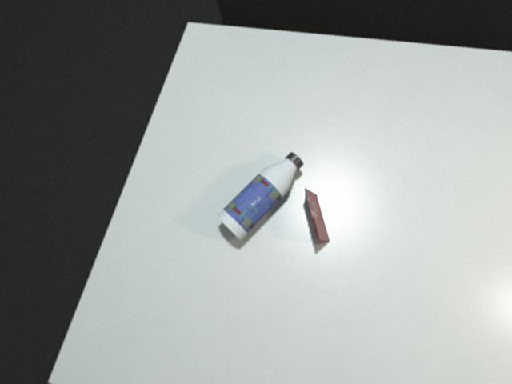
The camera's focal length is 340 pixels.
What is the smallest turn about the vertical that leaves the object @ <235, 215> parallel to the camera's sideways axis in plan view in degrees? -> Around 45 deg
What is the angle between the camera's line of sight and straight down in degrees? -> Around 21 deg
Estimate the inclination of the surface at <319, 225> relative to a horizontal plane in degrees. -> Around 67 deg
